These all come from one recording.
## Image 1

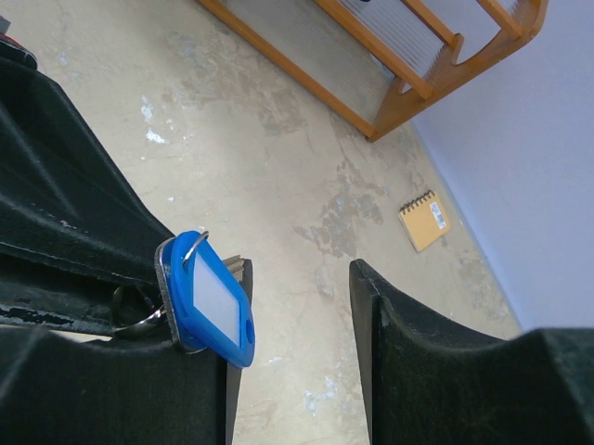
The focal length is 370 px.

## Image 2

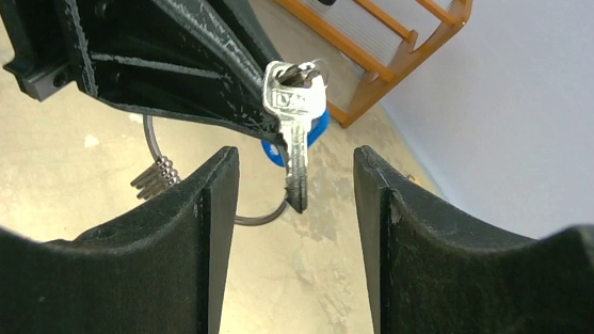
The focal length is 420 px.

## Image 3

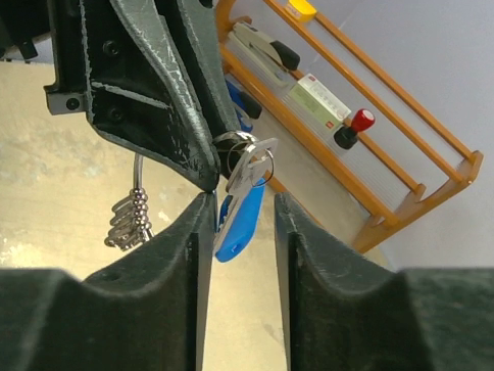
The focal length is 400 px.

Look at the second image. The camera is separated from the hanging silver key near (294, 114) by 15 centimetres.
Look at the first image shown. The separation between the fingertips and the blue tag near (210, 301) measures 6 centimetres.
